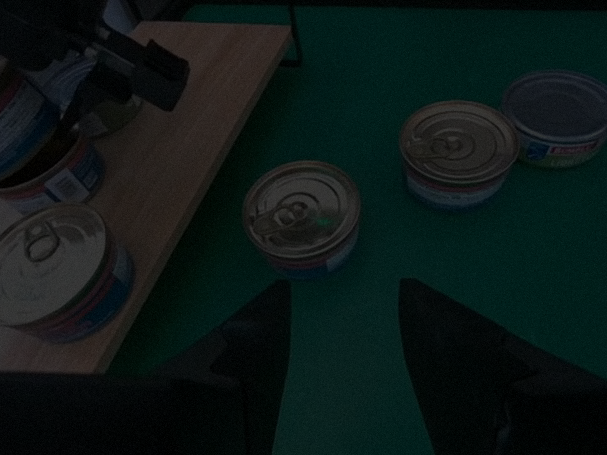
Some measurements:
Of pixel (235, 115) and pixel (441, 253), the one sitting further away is pixel (235, 115).
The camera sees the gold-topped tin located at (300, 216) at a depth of 29.0 cm.
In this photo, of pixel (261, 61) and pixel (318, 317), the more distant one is pixel (261, 61).
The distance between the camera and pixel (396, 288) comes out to 29.3 cm.
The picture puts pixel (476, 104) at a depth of 31.9 cm.
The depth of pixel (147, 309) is 31.5 cm.
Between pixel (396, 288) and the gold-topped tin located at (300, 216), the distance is 8.6 cm.
